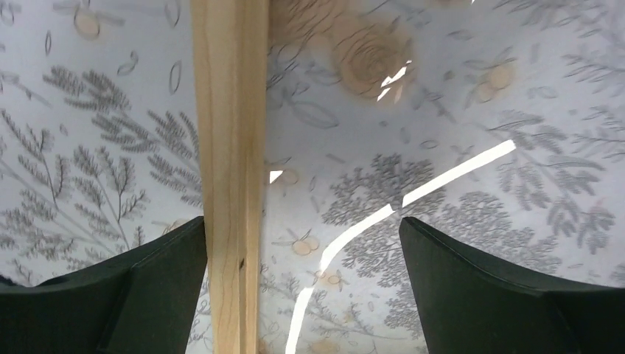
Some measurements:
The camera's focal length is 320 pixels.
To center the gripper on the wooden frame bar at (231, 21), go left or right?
left
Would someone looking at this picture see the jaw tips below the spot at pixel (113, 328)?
no
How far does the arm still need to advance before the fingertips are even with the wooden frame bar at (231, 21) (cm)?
3.0 cm
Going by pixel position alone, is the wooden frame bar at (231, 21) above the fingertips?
yes
